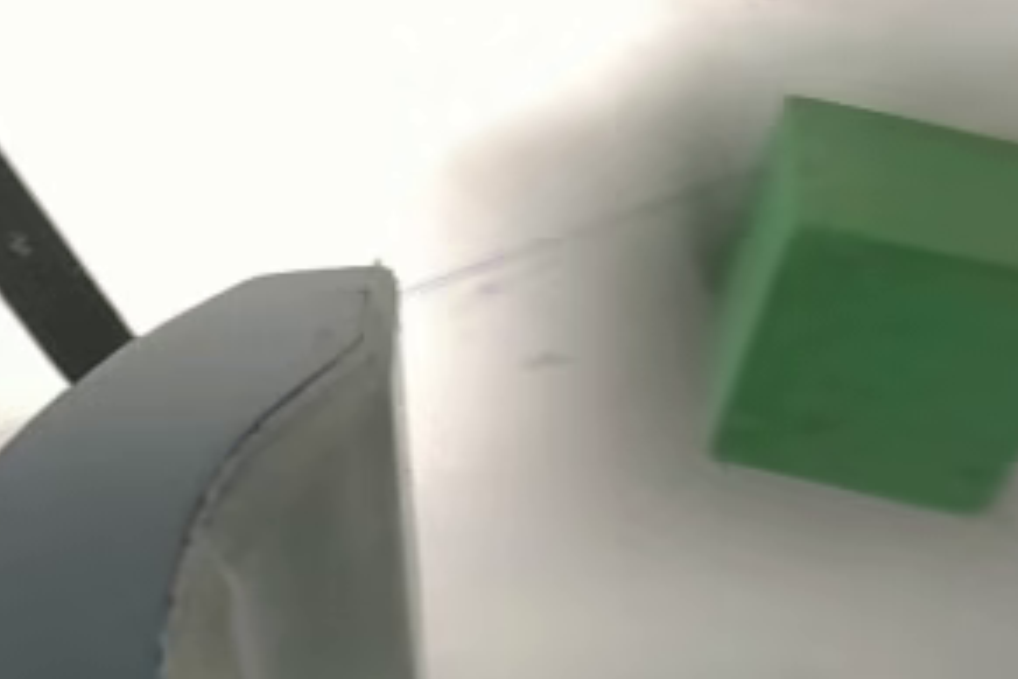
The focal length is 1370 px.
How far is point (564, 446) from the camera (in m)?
0.247
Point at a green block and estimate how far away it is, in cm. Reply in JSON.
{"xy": [918, 299], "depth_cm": 17.1}
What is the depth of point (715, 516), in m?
0.249
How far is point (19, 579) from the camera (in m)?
0.084
